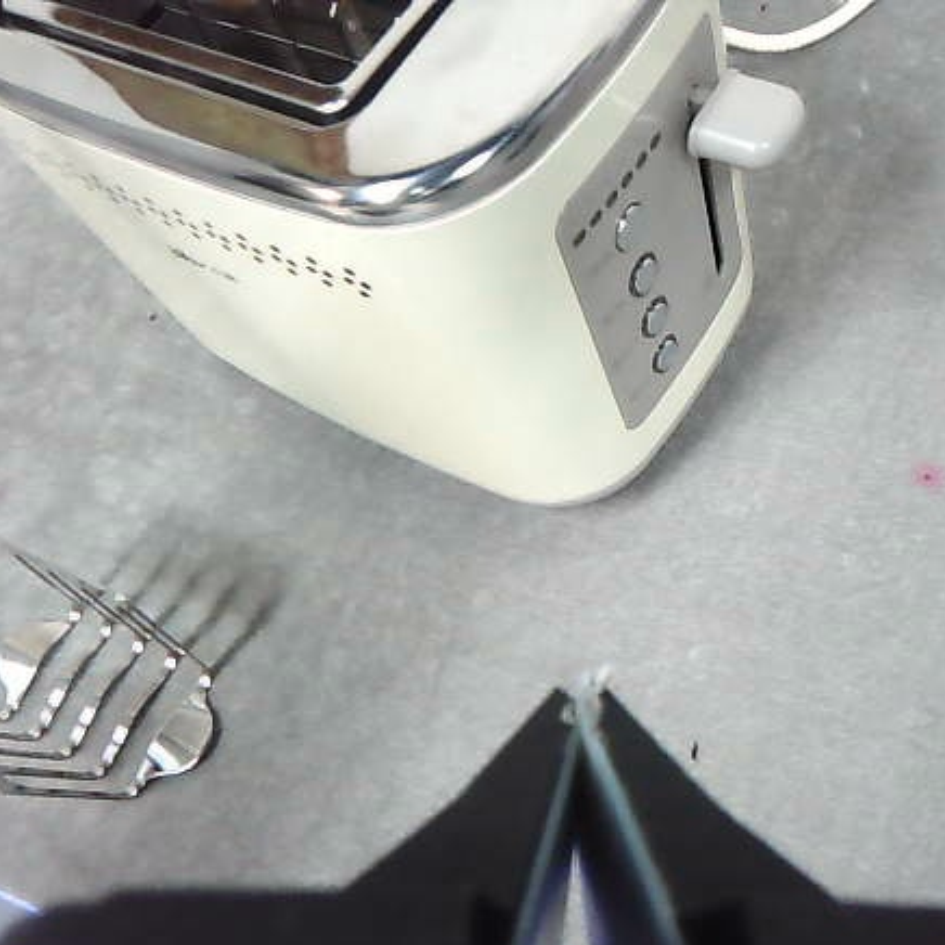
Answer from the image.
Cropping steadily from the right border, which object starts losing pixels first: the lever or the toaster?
The lever
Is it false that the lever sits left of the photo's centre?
Yes
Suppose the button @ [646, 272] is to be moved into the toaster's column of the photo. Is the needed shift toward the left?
Yes
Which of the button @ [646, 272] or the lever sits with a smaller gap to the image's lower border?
The button
